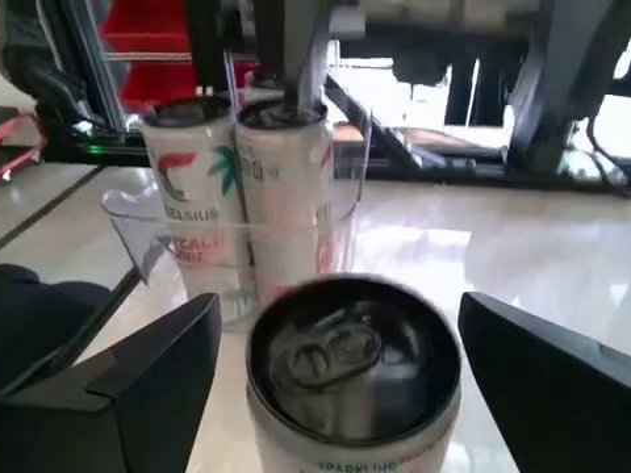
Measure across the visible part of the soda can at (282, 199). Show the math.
True size ≈ 5.2 cm
Edges: (245, 205), (332, 193)
Size in pixels = √((332 − 245)² + (205 − 193)²) = 88 px
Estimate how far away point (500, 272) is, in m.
0.364
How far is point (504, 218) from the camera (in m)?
0.429
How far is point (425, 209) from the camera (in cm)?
45.0
